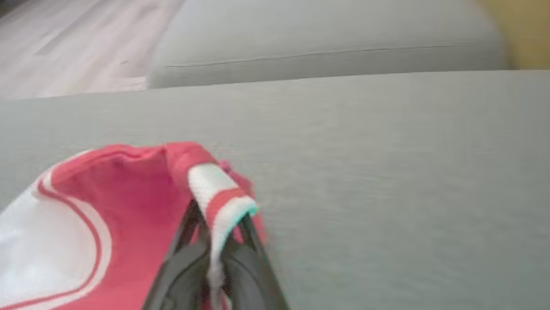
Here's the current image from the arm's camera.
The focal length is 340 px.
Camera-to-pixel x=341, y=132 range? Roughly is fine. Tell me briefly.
298 millimeters from the camera.

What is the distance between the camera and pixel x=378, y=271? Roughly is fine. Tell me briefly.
Maybe 200 millimeters.

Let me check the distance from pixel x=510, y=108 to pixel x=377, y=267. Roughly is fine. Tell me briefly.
Close to 205 millimeters.

